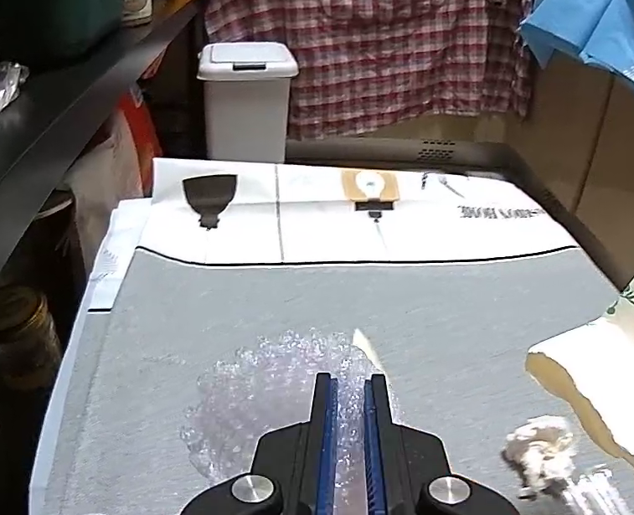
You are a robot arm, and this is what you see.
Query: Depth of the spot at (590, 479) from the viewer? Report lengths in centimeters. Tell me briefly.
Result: The spot at (590, 479) has a depth from the camera of 27.1 cm.
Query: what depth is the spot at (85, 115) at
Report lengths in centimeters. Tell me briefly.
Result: The spot at (85, 115) has a depth from the camera of 36.5 cm.
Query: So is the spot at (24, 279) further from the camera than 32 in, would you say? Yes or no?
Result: No
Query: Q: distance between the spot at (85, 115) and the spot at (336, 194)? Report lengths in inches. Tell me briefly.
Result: distance from the spot at (85, 115) to the spot at (336, 194) is roughly 10.0 in
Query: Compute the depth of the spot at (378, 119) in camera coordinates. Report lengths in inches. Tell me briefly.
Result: The z-distance from the camera to the spot at (378, 119) is 48.6 in.
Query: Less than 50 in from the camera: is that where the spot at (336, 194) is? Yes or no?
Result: Yes
